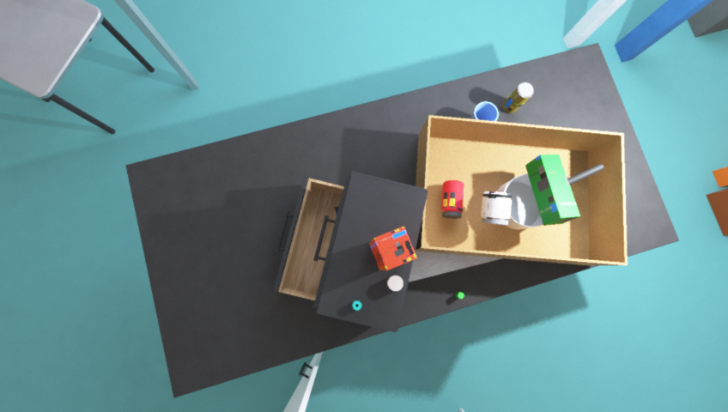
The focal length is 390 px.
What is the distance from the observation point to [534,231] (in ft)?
4.247

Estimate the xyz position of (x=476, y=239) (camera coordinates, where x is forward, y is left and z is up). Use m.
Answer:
(1.283, -0.371, -0.109)

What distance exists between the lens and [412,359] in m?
1.860

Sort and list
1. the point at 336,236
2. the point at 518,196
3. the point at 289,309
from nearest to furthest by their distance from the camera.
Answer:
the point at 336,236, the point at 289,309, the point at 518,196

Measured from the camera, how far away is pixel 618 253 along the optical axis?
115.0 cm

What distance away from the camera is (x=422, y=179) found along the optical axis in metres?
1.175

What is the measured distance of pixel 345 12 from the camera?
213.5 cm

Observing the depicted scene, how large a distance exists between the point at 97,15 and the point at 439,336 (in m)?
2.050

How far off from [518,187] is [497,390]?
1094mm

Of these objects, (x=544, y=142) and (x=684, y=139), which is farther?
(x=684, y=139)

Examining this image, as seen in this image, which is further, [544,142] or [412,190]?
[544,142]

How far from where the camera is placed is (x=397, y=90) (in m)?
2.075

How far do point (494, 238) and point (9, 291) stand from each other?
2.205m

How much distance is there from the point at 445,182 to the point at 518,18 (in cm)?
146.8

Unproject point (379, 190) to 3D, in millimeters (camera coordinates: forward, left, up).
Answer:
(1022, -40, 40)

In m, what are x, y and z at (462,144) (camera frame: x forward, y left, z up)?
(1.333, -0.338, 0.211)

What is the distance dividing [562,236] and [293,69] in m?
1.544

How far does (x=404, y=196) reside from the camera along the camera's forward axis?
102.2 cm

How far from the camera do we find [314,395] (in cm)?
181.7

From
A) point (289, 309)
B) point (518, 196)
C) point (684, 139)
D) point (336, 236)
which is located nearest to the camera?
point (336, 236)

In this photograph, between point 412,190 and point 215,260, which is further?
point 215,260

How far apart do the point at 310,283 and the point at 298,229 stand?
189 mm

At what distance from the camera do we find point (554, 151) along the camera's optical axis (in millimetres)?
1342
